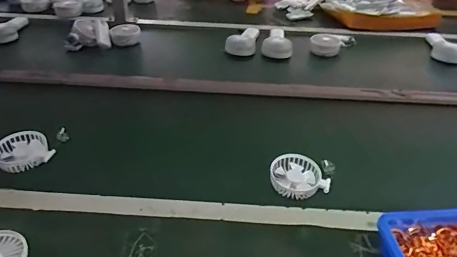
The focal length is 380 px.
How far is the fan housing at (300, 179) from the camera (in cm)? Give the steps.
Opposite edges: (270, 179), (331, 179)
Actual size ≈ 11.1 cm
Size in pixels = 331 − 270 = 61 px
Depth = focal length × actual size / size in pixels = 380 × 11.1 / 61 = 69.1 cm
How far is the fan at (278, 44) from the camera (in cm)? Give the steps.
Opposite edges: (261, 45), (292, 45)
Actual size ≈ 9.4 cm
Size in pixels = 292 − 261 = 31 px
Depth = focal length × actual size / size in pixels = 380 × 9.4 / 31 = 115.2 cm
